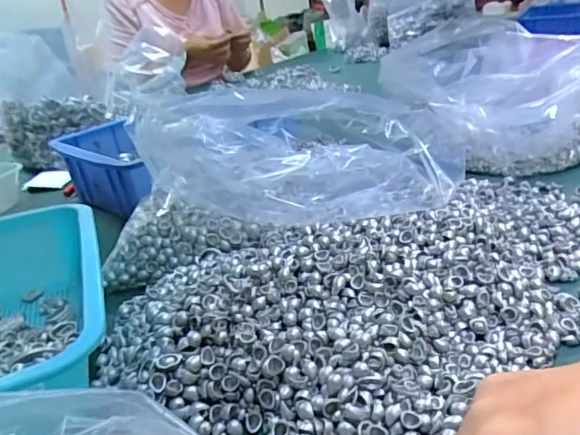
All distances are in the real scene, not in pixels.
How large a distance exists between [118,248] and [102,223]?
0.609ft

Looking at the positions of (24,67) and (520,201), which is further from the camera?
(24,67)

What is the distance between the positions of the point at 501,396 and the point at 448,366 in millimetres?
131

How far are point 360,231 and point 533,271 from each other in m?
0.141

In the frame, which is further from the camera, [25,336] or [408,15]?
[408,15]

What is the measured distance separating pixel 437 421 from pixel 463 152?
0.417 m

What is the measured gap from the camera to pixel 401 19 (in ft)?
3.951

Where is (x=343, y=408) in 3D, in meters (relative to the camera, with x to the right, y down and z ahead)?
(0.032, 0.112, 0.295)

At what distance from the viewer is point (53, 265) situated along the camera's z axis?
502 mm

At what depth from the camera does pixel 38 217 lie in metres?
0.498

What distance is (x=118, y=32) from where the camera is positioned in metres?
1.293

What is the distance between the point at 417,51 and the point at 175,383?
62.7 centimetres

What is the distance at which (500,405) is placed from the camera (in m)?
0.194

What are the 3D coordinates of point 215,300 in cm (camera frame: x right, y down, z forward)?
(-5.5, 6.1, 37.2)

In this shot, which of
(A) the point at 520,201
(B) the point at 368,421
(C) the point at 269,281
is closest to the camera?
(B) the point at 368,421

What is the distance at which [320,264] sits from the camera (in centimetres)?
38.9

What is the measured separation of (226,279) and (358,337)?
112mm

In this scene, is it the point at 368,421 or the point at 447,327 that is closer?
the point at 368,421

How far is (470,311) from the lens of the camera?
0.352 m

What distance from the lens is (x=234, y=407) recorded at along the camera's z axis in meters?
0.317

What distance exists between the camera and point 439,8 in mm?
1125

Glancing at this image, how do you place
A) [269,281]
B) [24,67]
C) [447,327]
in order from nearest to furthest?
[447,327], [269,281], [24,67]

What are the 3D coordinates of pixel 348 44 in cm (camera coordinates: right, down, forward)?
(17.4, -51.1, 147.3)
